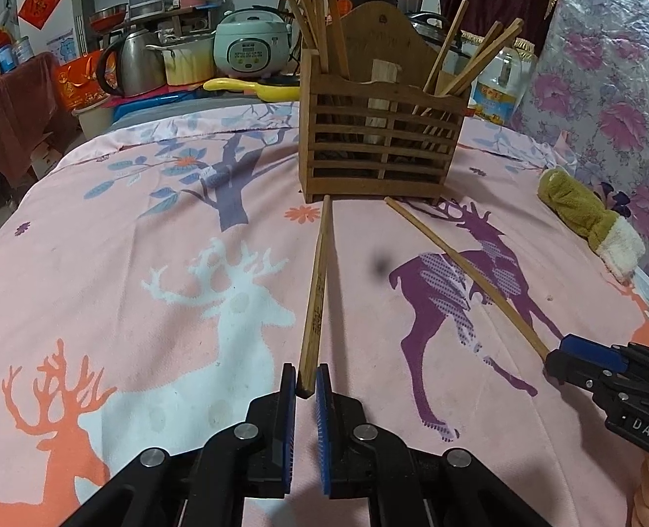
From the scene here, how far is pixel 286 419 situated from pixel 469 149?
0.514m

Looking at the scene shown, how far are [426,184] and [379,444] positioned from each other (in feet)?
0.875

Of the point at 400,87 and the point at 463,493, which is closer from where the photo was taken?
the point at 463,493

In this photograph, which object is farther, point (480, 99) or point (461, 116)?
point (480, 99)

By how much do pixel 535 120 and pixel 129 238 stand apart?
865 millimetres

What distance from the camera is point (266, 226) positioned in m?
0.239

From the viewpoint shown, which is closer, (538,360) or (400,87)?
(538,360)

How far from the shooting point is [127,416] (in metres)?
0.117

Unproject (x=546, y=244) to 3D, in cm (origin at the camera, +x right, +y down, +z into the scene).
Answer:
(25.4, -3.0, 27.9)

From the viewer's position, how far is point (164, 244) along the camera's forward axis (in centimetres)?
21.2

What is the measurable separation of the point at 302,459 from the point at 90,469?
0.113m

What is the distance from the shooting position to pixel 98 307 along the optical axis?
0.163m

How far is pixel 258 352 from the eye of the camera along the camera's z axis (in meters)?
0.158

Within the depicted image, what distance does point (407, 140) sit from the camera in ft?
0.840

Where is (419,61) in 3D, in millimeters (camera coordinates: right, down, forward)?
(99, -209, 249)

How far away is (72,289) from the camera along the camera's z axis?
17.0cm

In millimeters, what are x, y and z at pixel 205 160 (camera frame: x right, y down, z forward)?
(-138, -126, 326)

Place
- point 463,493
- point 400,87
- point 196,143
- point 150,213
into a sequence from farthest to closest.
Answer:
point 196,143 → point 150,213 → point 400,87 → point 463,493

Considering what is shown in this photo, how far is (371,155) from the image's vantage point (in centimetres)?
26.1

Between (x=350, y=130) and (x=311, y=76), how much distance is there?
0.187 ft

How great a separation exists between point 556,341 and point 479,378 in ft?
0.313

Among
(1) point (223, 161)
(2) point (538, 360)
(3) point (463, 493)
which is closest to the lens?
(3) point (463, 493)

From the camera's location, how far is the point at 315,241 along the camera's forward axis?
0.231 metres
